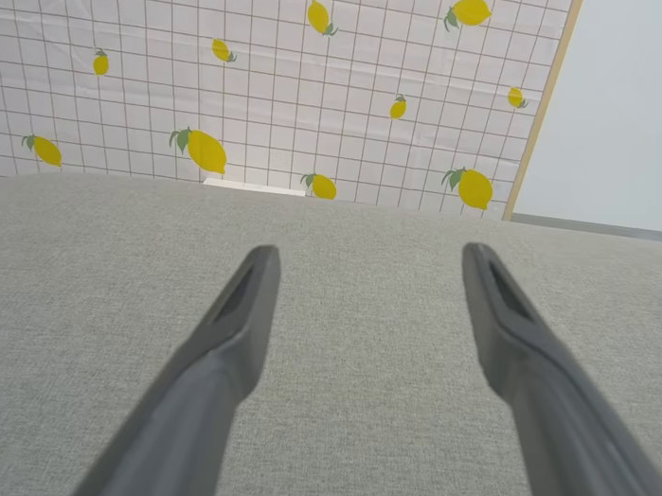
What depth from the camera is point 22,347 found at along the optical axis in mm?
271

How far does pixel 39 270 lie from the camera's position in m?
0.33

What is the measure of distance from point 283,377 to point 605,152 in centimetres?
116.2

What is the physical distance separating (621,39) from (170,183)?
41.08 inches

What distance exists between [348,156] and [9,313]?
0.76m

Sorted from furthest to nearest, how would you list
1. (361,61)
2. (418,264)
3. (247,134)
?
(247,134) → (361,61) → (418,264)

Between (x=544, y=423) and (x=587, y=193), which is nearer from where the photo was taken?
(x=544, y=423)

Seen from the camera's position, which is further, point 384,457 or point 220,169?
point 220,169

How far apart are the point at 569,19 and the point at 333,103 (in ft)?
1.56

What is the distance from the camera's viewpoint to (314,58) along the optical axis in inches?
34.48

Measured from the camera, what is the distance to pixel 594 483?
0.185ft

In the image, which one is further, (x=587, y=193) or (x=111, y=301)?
(x=587, y=193)

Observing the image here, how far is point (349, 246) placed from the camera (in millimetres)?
401

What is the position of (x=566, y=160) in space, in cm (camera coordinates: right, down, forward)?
(59.9, -22.4, 113.7)

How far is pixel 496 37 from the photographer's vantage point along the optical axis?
846mm

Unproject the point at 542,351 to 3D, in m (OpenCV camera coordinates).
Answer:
(0.034, 0.017, 0.074)

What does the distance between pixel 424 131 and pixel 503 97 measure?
6.65 inches

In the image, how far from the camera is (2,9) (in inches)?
33.13

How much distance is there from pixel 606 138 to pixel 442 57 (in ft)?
1.76

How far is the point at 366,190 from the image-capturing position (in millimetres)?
1006

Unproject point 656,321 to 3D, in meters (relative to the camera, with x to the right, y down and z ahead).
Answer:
(0.263, 0.059, 0.360)

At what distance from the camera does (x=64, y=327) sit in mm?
287

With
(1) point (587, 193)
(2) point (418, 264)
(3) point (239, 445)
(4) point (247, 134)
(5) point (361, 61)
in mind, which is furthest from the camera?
(1) point (587, 193)
